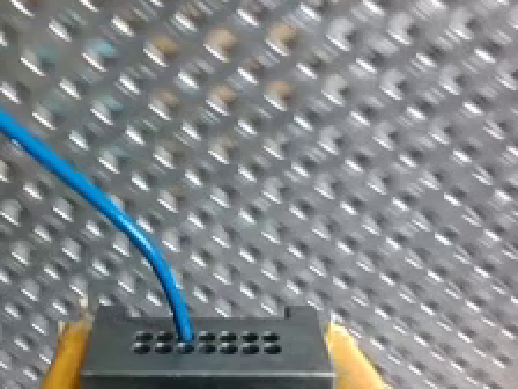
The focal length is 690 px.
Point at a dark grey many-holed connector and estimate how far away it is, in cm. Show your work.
Position in the image: (206, 357)
Edges: (79, 363), (331, 363)
Span in the image = 331 - 79 = 252 px
Actual span: about 4.1 cm
Depth = focal length * actual span / span in the image = 690 * 4.1 / 252 = 11.2 cm
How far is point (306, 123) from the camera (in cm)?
25.0
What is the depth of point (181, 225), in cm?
27.4
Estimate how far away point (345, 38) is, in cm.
23.1
